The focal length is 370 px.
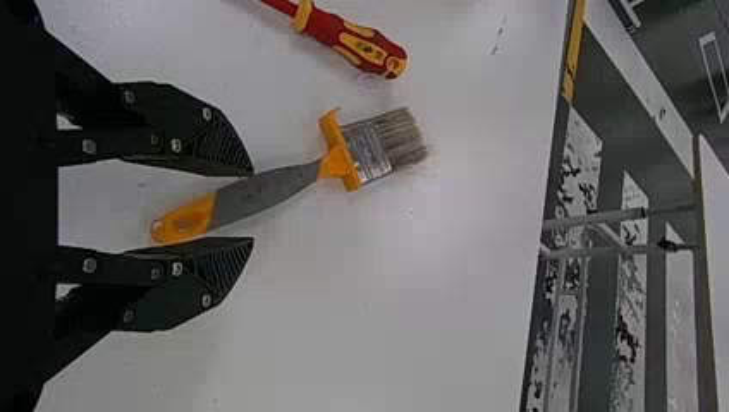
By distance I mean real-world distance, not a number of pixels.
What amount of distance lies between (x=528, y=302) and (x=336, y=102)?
299mm

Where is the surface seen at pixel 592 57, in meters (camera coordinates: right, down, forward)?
(1.545, -1.025, 2.578)

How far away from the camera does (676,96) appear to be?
12.051 ft

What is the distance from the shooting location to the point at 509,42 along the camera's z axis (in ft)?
1.60

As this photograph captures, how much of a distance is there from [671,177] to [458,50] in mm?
3686

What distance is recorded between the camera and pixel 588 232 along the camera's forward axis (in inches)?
82.27

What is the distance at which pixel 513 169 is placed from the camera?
1.447ft

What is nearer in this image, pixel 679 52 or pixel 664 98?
pixel 664 98

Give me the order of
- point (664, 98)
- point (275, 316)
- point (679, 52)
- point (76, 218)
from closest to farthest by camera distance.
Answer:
point (76, 218) → point (275, 316) → point (664, 98) → point (679, 52)

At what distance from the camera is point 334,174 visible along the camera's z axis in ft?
0.92

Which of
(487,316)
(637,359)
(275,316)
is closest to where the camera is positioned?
(275,316)

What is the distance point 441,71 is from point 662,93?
13.506 feet

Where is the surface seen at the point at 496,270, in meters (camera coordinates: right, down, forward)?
(0.131, 0.069, 0.390)

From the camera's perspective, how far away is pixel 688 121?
12.440 ft

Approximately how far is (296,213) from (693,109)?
17.210 feet

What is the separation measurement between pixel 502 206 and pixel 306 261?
0.25m

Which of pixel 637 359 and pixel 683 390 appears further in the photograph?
pixel 683 390

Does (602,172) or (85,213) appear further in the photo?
(602,172)

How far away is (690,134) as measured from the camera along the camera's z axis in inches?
148.08

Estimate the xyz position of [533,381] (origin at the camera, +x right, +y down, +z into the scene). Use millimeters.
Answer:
(706, 769, 1600)

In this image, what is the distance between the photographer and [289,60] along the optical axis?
0.29 meters

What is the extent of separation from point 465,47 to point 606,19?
3.22m

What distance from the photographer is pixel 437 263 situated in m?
0.34
